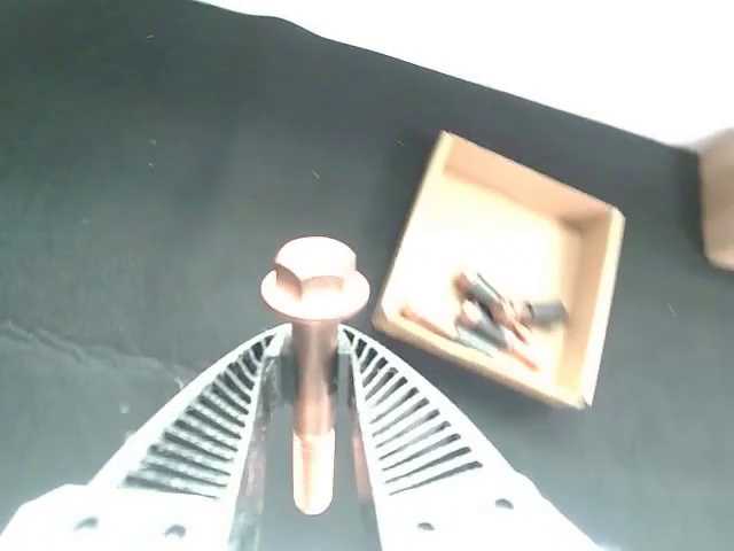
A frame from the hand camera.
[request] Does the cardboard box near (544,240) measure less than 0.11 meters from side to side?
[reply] no
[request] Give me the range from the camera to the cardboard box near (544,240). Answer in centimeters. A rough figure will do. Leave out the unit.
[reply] 45
